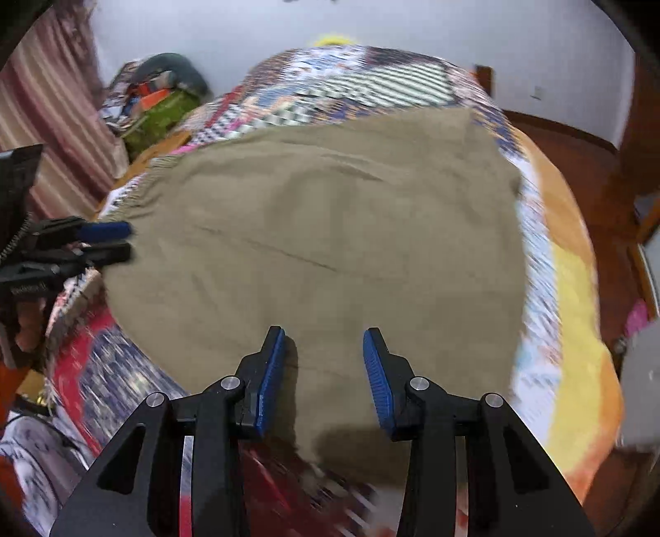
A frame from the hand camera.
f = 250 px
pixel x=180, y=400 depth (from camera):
0.069 m
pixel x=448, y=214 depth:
0.159 m
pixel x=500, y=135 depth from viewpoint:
0.198 m
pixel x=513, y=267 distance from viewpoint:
0.132 m
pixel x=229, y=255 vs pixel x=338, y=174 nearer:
Pixel x=229, y=255
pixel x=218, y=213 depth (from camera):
0.180 m
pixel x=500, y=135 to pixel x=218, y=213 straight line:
0.296 m
